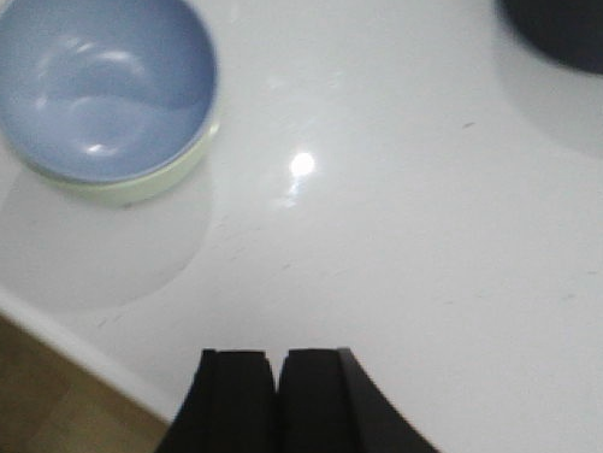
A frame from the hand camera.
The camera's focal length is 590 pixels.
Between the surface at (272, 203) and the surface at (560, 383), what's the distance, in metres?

About 0.203 metres.

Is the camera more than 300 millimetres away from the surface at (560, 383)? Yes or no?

Yes.

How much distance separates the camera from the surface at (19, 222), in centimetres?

About 37.5 centimetres.

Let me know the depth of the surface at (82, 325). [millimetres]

About 348 millimetres.

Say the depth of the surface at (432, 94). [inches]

About 17.5 inches.

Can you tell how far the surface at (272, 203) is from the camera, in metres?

About 0.394 metres.

